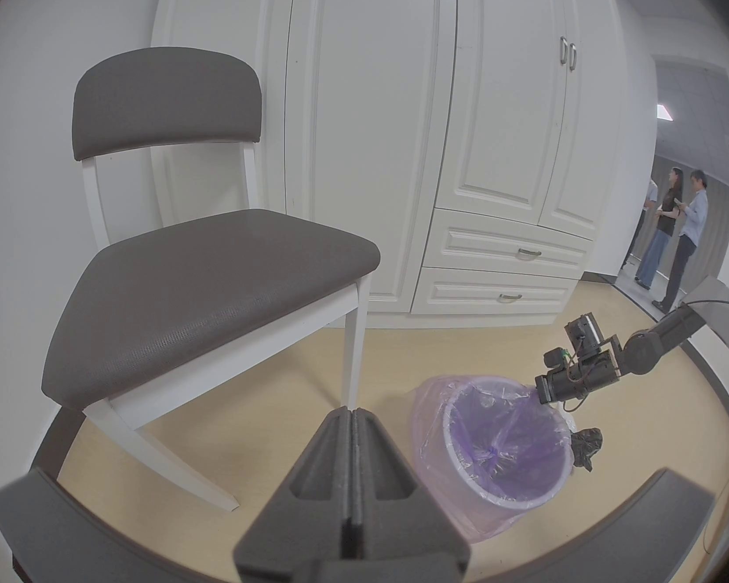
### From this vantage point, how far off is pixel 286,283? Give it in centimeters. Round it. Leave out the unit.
20

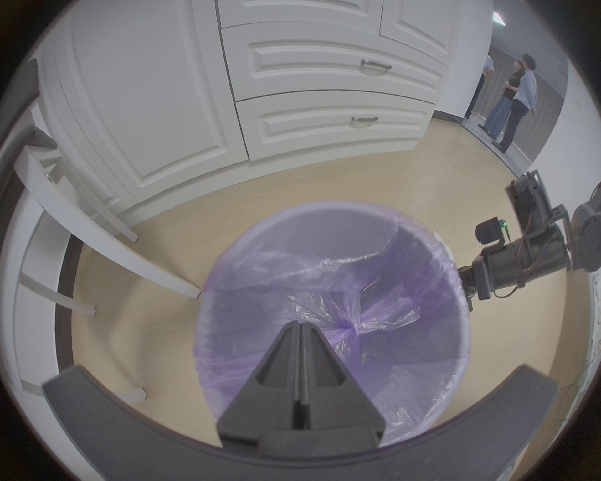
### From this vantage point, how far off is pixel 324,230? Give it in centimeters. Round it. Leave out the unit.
16

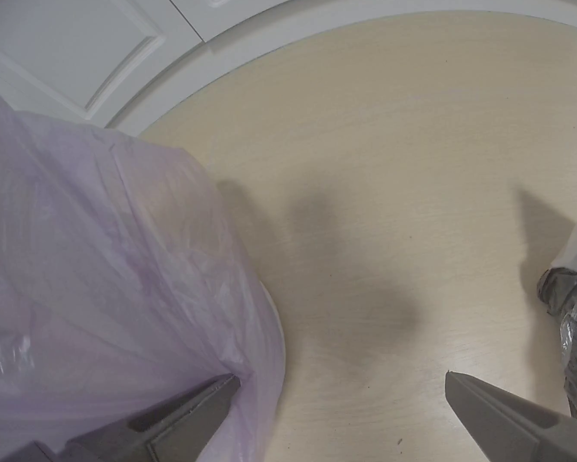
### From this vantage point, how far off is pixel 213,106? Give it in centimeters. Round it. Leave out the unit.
39

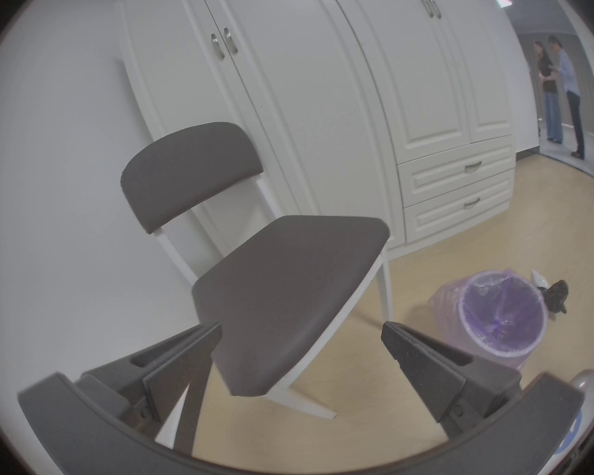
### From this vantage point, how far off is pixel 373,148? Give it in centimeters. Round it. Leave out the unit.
55

